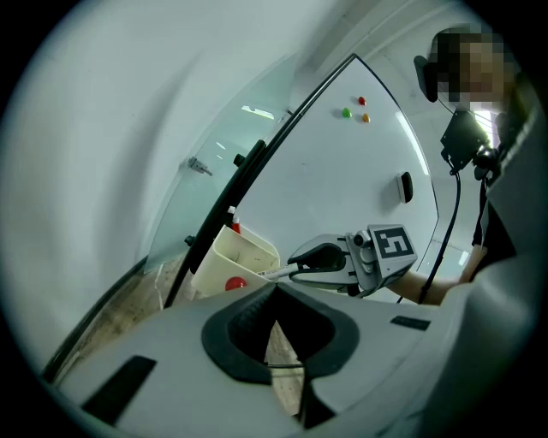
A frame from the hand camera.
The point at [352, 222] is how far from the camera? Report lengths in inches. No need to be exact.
13 inches, roughly.
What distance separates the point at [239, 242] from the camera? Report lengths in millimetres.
Around 219 millimetres.
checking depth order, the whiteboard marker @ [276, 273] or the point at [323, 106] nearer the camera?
The whiteboard marker @ [276, 273], I think.
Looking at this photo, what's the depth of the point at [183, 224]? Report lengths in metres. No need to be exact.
Roughly 0.94 metres from the viewpoint.
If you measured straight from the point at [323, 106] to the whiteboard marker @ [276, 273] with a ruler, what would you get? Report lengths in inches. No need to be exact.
Approximately 15 inches.
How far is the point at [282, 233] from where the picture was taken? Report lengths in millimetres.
Close to 290 millimetres.
